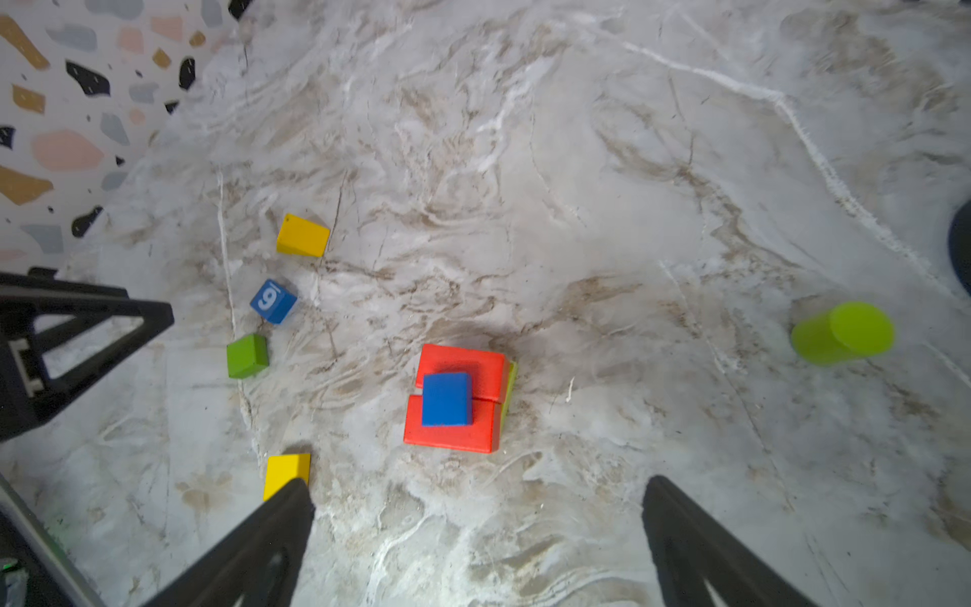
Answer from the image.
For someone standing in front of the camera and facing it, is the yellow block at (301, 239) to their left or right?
Right.
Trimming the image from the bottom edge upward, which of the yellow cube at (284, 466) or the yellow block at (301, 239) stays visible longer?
The yellow block.
